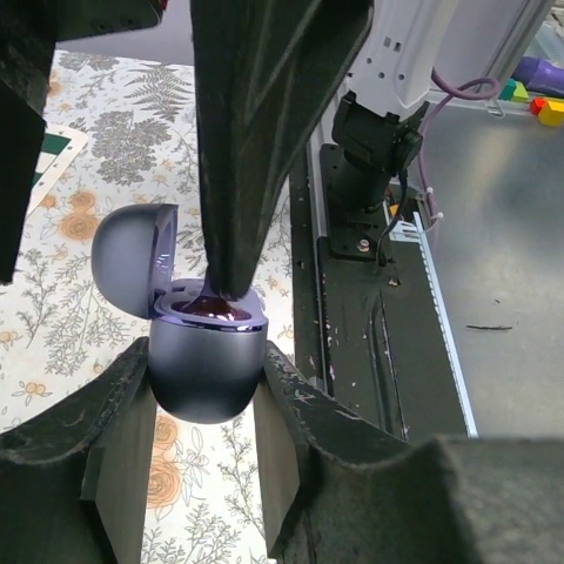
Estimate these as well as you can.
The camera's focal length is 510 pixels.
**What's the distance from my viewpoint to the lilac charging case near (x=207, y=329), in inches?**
4.2

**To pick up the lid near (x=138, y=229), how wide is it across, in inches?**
0.7

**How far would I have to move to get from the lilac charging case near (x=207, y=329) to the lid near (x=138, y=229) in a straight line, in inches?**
1.0

